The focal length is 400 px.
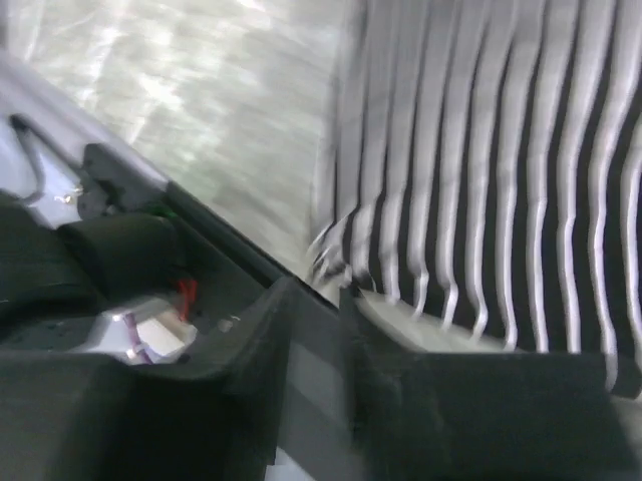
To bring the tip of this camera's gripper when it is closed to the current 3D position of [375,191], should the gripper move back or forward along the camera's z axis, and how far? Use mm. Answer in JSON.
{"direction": "forward", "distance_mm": 52}

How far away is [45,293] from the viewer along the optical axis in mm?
173

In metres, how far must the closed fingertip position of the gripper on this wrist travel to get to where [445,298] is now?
0.080

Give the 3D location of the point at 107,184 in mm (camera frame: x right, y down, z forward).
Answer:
(-168, -41, 298)

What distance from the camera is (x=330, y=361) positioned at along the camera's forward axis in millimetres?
240

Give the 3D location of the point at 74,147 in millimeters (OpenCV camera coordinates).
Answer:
(-209, -75, 321)

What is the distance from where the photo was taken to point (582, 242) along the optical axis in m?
0.160

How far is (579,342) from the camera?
0.558 feet

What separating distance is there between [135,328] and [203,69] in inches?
8.73

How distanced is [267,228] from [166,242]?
0.228 ft

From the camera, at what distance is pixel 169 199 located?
0.276 metres

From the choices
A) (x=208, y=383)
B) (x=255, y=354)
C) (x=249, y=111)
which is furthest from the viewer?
(x=249, y=111)

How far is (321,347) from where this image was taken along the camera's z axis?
0.241 meters

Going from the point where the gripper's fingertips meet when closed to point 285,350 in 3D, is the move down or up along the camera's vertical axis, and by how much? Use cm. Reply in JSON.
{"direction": "down", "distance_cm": 2.1}

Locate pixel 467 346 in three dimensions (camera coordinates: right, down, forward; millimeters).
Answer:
(69, 54, 196)

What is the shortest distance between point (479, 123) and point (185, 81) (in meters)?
0.182

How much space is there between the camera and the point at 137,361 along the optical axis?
13.17 inches

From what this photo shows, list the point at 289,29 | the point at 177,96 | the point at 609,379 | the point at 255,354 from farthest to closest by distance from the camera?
the point at 177,96, the point at 289,29, the point at 255,354, the point at 609,379

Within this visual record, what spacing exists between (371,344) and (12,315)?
0.537ft

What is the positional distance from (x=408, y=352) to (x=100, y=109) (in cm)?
31.3

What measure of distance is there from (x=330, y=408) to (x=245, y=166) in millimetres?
160

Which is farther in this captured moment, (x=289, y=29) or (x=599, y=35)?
(x=289, y=29)

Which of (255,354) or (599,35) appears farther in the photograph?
(599,35)

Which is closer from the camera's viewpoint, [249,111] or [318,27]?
[318,27]

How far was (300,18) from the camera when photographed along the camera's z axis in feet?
0.652

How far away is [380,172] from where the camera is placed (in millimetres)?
197

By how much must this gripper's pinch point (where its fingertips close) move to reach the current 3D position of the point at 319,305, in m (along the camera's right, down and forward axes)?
(0.000, 0.021, 0.086)
